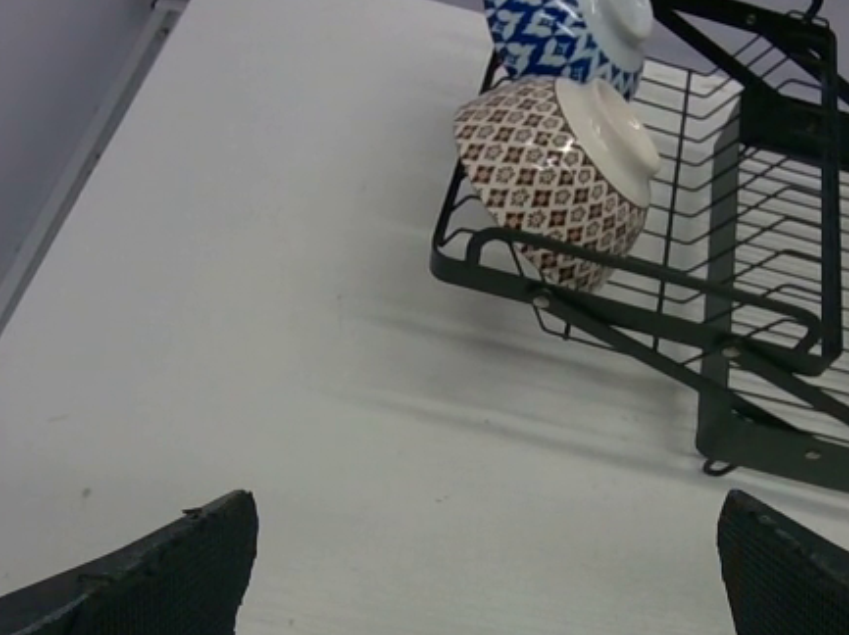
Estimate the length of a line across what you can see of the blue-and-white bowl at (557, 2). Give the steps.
Real size ≈ 9.4 cm
Opposite edges: (483, 1), (649, 29)
Size in pixels = √((649 - 483)² + (29 - 1)²) = 168 px
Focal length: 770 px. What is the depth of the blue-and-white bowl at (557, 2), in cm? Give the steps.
Depth = focal length × real size / size in pixels = 770 × 9.4 / 168 = 43.1 cm
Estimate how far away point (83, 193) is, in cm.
49.3
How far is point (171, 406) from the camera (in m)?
0.436
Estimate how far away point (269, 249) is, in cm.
49.5
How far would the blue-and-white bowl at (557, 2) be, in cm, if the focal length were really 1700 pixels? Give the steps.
Depth = focal length × real size / size in pixels = 1700 × 9.4 / 168 = 95.1 cm
